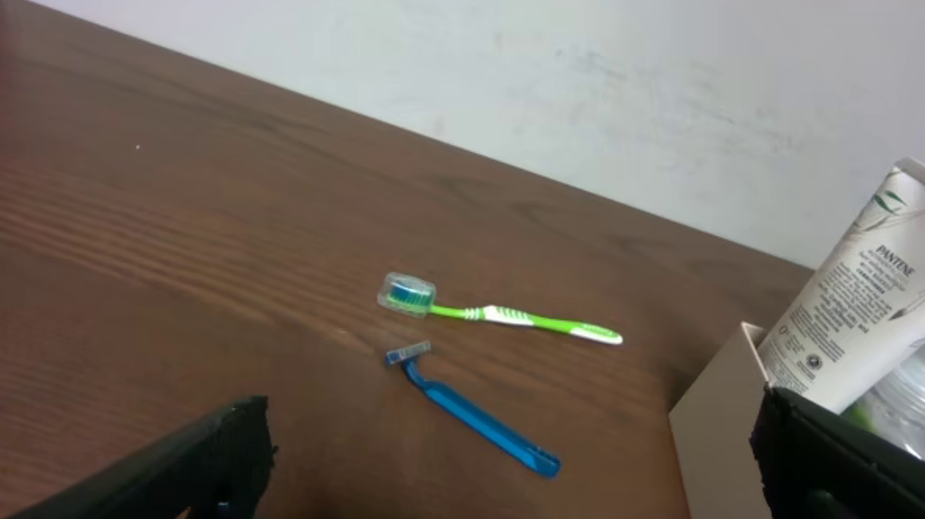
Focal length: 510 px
If this photo were turned upside down, which would then appear lower in it: the green toothbrush at (407, 294) or the blue razor at (525, 450)?
Options: the green toothbrush | the blue razor
the green toothbrush
To increase the gap between the bottle at (917, 402) and the blue razor at (525, 450) by moving only the bottle at (917, 402), do I sweep it right or left in the image?
Options: left | right
right
To slide the white tube at (908, 271) to the horizontal centre of the photo, which way should it move, right or left?
Options: left | right
left
A cursor meant for the bottle at (917, 402) was placed on the green toothbrush at (407, 294) by mistake. Which direction, as seen in this photo, corrects it: left or right?
Options: left | right
right
If you crop this photo from the bottom edge upward, is the bottle at (917, 402) the last of the two to be cut away, compared with the white tube at (908, 271)?
Options: yes | no
no
If someone said the white tube at (908, 271) is to the right of the blue razor at (525, 450) in this photo, would they be wrong?
Options: no | yes
no
